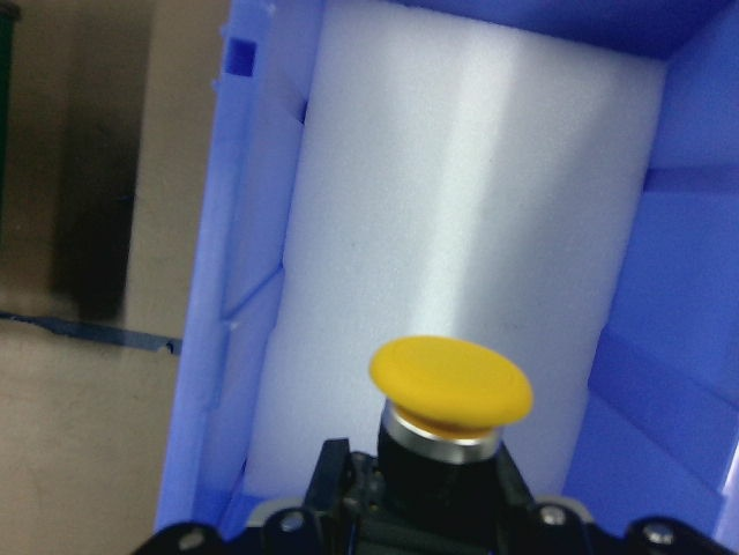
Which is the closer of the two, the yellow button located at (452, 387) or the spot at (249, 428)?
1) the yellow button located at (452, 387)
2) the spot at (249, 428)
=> 1)
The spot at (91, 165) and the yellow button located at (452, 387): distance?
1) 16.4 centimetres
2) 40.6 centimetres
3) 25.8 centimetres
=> 3)
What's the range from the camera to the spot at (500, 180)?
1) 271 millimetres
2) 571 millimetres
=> 1)
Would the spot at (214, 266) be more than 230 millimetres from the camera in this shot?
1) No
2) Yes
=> 1)
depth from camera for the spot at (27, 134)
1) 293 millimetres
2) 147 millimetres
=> 1)
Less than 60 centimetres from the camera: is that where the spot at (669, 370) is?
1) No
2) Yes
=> 2)
